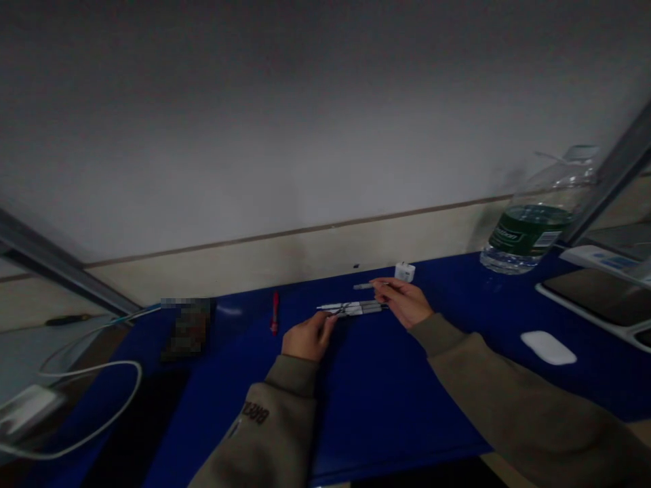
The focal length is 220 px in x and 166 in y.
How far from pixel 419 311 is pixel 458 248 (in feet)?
1.09

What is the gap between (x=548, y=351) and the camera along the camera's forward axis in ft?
1.07

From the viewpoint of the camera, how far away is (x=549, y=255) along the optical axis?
0.55 metres

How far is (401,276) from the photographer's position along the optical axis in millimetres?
509

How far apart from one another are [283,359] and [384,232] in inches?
15.12

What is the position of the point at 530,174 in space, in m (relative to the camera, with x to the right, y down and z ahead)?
(0.407, -0.182, 0.441)

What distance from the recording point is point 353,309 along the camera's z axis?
0.45m

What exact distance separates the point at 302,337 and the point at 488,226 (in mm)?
550

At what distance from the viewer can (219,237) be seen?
1.383 ft

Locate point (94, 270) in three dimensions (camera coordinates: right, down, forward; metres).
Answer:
(-0.497, 0.077, 0.477)

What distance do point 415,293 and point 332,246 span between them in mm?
222

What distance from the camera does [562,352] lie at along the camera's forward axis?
323 mm

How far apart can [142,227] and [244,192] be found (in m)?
0.21

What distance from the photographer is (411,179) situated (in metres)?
0.45

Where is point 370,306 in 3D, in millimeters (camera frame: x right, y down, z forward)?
(94, 173, 453)

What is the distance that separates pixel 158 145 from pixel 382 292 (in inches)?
18.55

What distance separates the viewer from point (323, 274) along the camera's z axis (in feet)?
1.85

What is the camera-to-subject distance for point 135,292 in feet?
1.74
